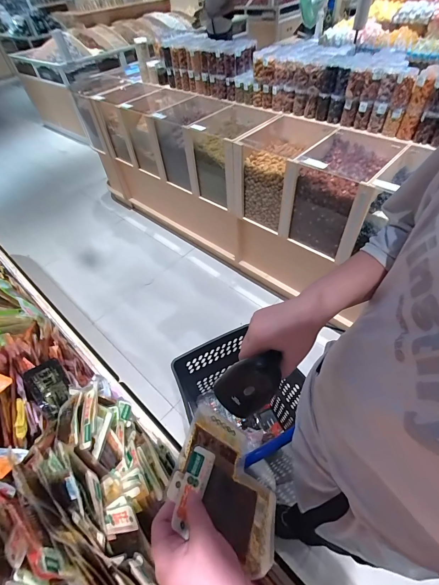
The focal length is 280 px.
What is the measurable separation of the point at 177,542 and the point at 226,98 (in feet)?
7.103

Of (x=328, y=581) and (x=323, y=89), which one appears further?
(x=323, y=89)

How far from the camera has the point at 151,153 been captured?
214.9 cm

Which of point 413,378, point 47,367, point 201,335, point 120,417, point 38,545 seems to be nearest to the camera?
point 413,378

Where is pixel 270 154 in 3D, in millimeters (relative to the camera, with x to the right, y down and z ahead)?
(276, -748, 1536)

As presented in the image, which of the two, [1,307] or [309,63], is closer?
[1,307]

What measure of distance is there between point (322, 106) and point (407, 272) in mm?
1503

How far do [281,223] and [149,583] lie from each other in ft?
4.668

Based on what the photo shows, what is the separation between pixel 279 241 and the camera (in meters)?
1.612

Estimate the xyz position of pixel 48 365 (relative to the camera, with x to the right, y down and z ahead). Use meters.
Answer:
(-0.361, 0.153, 0.595)

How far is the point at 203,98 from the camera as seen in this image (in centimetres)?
195.0

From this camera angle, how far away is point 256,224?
1676 mm

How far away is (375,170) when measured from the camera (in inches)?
51.76

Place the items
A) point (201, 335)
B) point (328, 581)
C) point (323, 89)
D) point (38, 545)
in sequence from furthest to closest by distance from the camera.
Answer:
point (201, 335)
point (323, 89)
point (328, 581)
point (38, 545)

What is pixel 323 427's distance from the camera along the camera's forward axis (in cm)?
41.6

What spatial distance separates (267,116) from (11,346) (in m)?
1.767

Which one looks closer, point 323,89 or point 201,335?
point 323,89

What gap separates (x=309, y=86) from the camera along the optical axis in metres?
1.400

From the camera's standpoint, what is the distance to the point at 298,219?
1405 millimetres

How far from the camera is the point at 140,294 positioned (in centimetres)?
203.3

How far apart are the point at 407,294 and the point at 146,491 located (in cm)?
42.5

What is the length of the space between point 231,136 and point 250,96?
23.9 centimetres

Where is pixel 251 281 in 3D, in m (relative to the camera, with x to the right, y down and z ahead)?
(0.234, -0.083, 2.090)
